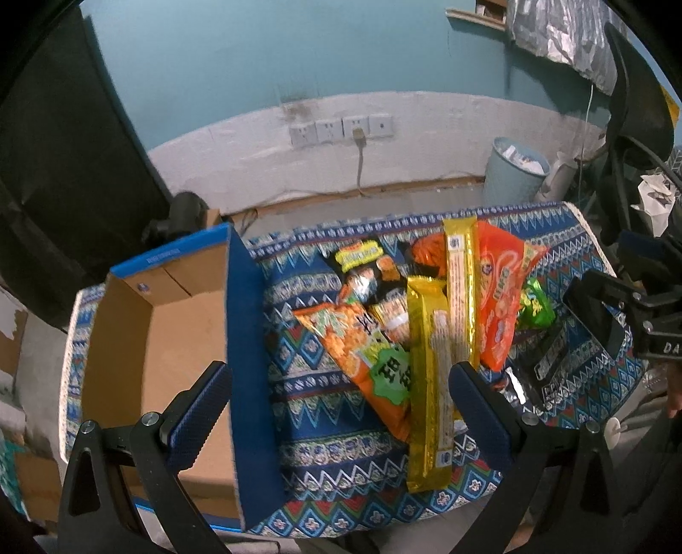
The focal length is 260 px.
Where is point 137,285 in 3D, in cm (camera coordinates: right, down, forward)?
(-31.4, -0.3, 31.9)

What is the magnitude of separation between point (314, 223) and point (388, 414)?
794mm

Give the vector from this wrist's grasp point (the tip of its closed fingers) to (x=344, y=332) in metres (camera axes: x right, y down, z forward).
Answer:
(0.005, 0.008, 0.115)

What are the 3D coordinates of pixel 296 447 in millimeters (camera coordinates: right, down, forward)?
(-46, 171, 240)

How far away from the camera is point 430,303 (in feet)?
0.822

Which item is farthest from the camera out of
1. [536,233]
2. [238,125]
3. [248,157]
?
[248,157]

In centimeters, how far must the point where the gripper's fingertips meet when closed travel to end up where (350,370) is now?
11.3

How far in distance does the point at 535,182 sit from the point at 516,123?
31.6 cm

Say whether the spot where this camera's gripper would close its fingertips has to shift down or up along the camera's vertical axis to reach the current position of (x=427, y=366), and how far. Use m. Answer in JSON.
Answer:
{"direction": "down", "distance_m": 0.038}

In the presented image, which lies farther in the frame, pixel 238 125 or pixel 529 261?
pixel 238 125

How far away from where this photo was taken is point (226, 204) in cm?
91.3

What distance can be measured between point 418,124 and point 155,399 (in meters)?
1.002

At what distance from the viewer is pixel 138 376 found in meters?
0.289

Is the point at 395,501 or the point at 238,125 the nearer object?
the point at 395,501

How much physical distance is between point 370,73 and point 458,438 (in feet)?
2.850

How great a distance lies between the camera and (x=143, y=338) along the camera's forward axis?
1.065ft

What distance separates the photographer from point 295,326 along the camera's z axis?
310mm

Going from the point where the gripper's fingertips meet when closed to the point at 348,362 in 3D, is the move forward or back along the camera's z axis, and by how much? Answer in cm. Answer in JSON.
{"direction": "forward", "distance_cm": 10.5}

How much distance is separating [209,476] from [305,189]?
3.024ft

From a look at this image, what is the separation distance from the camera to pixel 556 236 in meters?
0.362

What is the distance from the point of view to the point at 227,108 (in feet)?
1.971

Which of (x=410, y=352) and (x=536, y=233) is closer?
(x=410, y=352)

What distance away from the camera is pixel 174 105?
1.743 ft

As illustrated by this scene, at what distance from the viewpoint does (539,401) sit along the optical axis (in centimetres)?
21.8

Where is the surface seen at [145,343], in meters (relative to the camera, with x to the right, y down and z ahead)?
(-0.309, 0.090, 0.326)

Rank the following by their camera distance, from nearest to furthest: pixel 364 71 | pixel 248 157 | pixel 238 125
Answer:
pixel 364 71, pixel 238 125, pixel 248 157

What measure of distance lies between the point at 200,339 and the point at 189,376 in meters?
0.055
